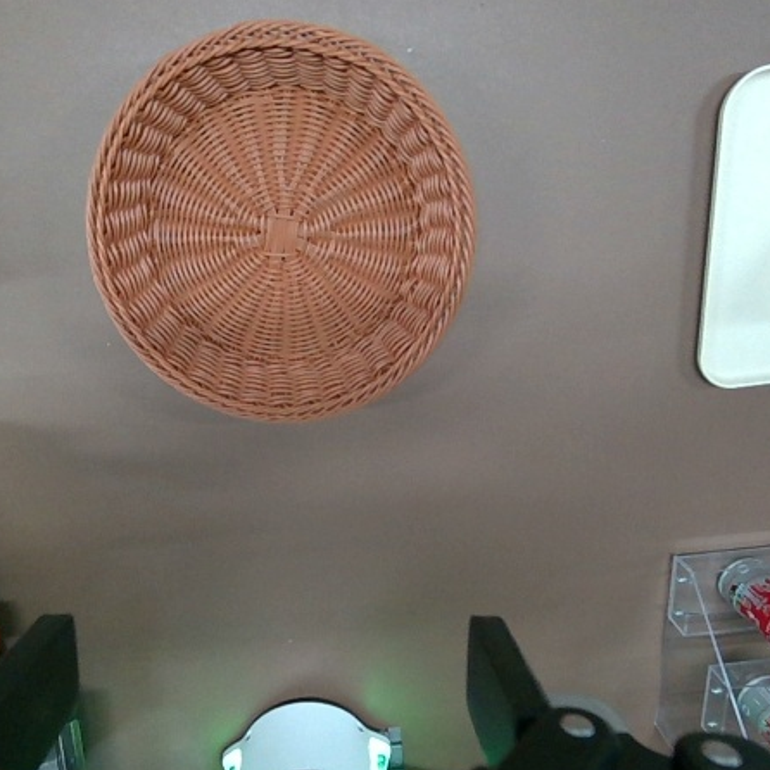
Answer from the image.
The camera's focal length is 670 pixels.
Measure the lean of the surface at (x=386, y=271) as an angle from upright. About 85°.
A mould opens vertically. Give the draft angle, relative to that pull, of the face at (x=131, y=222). About 36°.
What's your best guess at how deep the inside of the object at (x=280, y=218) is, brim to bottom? About 4.6 centimetres.
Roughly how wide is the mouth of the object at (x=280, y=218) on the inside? About 27.7 centimetres.
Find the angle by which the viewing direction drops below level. About 71°.
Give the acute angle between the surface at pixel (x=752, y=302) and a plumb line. About 90°.
